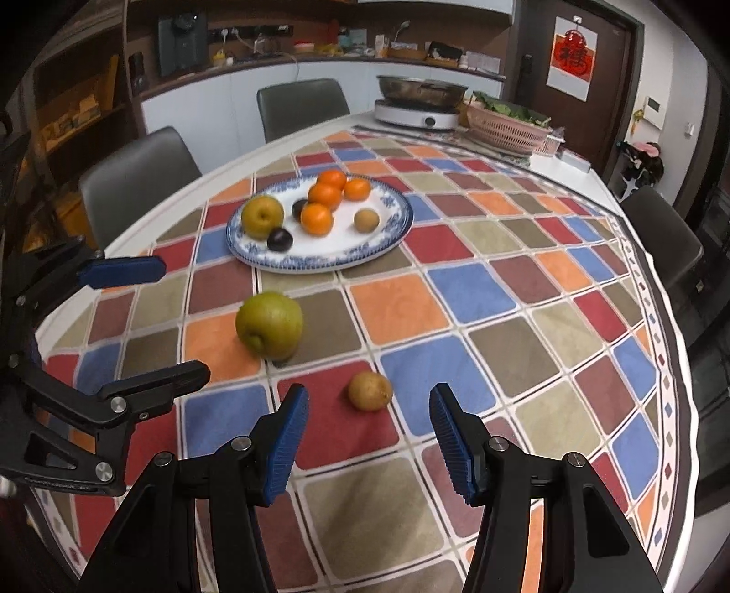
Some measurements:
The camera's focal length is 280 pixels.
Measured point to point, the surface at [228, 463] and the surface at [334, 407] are 115 mm apart.
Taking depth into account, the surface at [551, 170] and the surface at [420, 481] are 769 mm apart.
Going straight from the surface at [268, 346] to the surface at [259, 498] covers 122 mm.
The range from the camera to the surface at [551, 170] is 553 mm.
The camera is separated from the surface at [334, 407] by 178 mm.
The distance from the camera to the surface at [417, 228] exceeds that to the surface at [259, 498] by 248 mm.
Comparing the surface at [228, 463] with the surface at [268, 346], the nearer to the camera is the surface at [228, 463].
